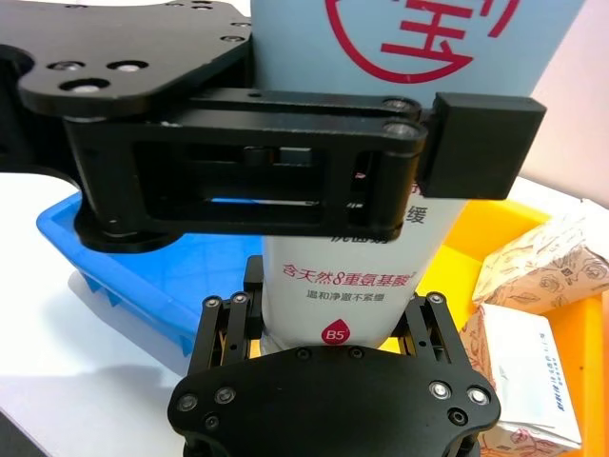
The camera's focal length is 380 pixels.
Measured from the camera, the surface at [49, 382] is 25.0 centimeters away.
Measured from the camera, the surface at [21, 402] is 24.1 centimeters away.
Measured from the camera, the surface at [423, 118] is 7.5 centimeters away.
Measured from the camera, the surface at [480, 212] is 31.5 centimeters away.
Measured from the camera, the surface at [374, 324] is 12.8 centimeters away.
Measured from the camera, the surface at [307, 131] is 6.3 centimeters away.
